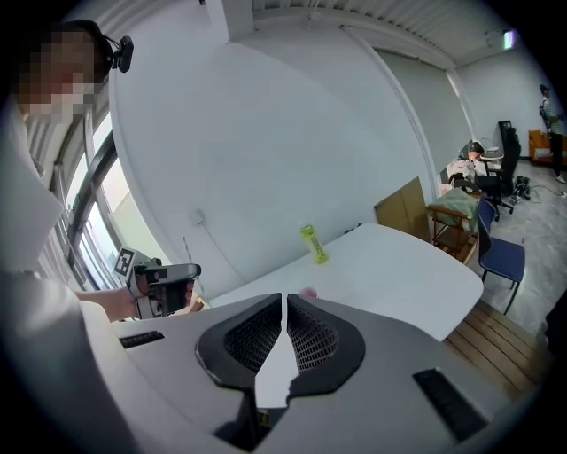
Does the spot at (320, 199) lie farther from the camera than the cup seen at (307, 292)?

Yes

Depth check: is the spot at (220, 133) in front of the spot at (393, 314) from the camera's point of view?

No

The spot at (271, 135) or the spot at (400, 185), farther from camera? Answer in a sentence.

As for the spot at (271, 135) and the spot at (400, 185), the farther away is the spot at (400, 185).

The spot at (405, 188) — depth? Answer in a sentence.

The estimated depth of the spot at (405, 188) from the camera is 846 mm.

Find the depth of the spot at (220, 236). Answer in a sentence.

In this image, the depth of the spot at (220, 236) is roughly 767 mm.

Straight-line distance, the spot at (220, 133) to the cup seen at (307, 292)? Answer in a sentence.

The Euclidean distance from the spot at (220, 133) to the cup seen at (307, 292) measures 902 mm.

